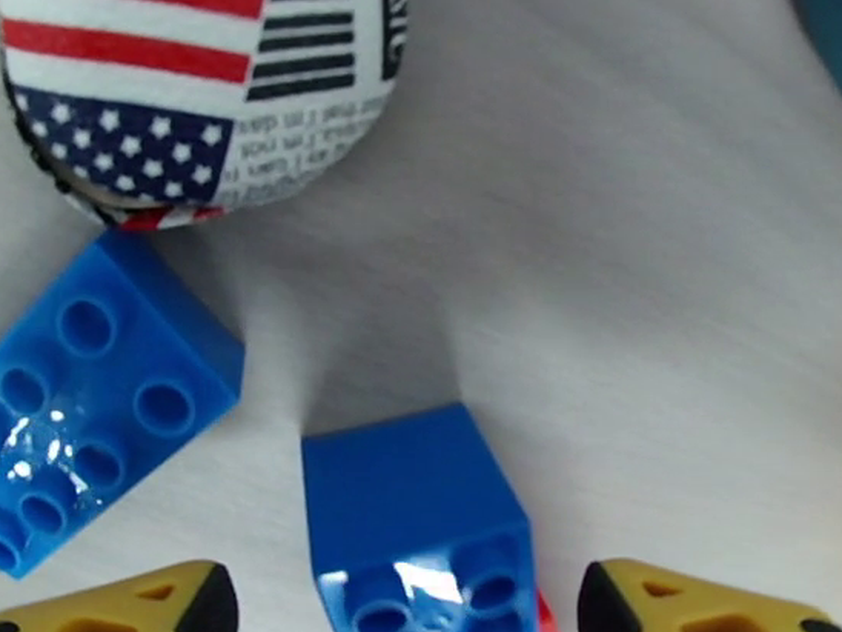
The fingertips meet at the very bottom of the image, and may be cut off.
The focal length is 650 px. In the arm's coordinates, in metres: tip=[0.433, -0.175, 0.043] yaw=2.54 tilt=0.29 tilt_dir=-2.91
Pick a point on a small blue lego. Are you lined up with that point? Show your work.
Small blue lego: pixel (418, 531)
Where the gripper would land: (398, 614)
Error right in the image ≈ 0.002 m
Error up in the image ≈ 0.016 m
Image right, in the arm's axes = (cos(yaw), sin(yaw)) = (cos(2.54), sin(2.54)) = (-0.824, 0.566)
Image up, in the arm's axes = (-sin(yaw), cos(yaw)) = (-0.566, -0.824)
Move = error right × image right + error up × image up = 0.002 × (-0.824, 0.566) + 0.016 × (-0.566, -0.824) = (-0.011, -0.012) m
New position = tip + move = (0.433, -0.175) + (-0.011, -0.012) = (0.422, -0.187) m
Distance to move = √((-0.011)² + (-0.012)²) = 0.016 m
Lined up (within 0.02 m)? 0.016 < 0.02, so yes
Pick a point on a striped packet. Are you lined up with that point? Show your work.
Striped packet: pixel (198, 8)
Where the gripper would land: (398, 614)
Error right in the image ≈ -0.024 m
Error up in the image ≈ 0.084 m
Image right, in the arm's axes = (cos(yaw), sin(yaw)) = (cos(2.54), sin(2.54)) = (-0.824, 0.566)
Image up, in the arm's axes = (-sin(yaw), cos(yaw)) = (-0.566, -0.824)
Move = error right × image right + error up × image up = -0.024 × (-0.824, 0.566) + 0.084 × (-0.566, -0.824) = (-0.028, -0.083) m
New position = tip + move = (0.433, -0.175) + (-0.028, -0.083) = (0.405, -0.258) m
Distance to move = √((-0.028)² + (-0.083)²) = 0.088 m
Lined up (within 0.02 m)? 0.088 ≥ 0.02, so no
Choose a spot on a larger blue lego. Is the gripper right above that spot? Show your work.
Larger blue lego: pixel (76, 399)
Where the gripper would land: (398, 614)
Error right in the image ≈ -0.045 m
Error up in the image ≈ 0.035 m
Image right, in the arm's axes = (cos(yaw), sin(yaw)) = (cos(2.54), sin(2.54)) = (-0.824, 0.566)
Image up, in the arm's axes = (-sin(yaw), cos(yaw)) = (-0.566, -0.824)
Move = error right × image right + error up × image up = -0.045 × (-0.824, 0.566) + 0.035 × (-0.566, -0.824) = (0.017, -0.054) m
New position = tip + move = (0.433, -0.175) + (0.017, -0.054) = (0.450, -0.229) m
Distance to move = √(0.017² + (-0.054)²) = 0.057 m
Lined up (within 0.02 m)? 0.057 ≥ 0.02, so no
